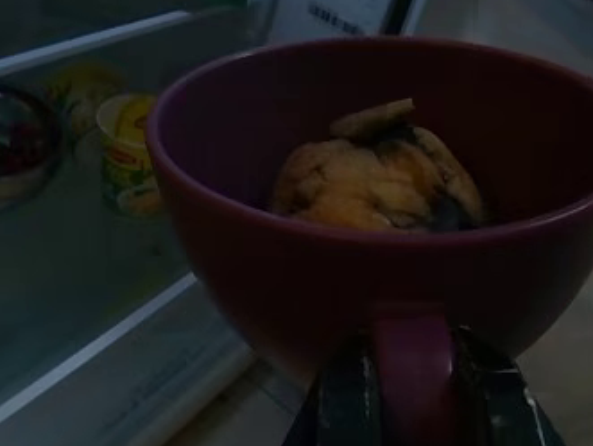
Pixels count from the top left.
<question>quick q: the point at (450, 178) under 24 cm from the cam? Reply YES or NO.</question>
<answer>YES</answer>
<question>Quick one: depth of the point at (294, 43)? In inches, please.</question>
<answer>Close to 6.5 in.</answer>
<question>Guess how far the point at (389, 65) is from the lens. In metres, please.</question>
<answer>I'd say 0.169 m.</answer>
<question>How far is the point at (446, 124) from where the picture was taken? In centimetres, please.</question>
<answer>17.3 cm from the camera.</answer>
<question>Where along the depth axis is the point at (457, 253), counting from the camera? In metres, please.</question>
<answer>0.102 m or so.</answer>
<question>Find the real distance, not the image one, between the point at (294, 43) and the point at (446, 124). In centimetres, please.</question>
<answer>Roughly 4.0 cm.</answer>
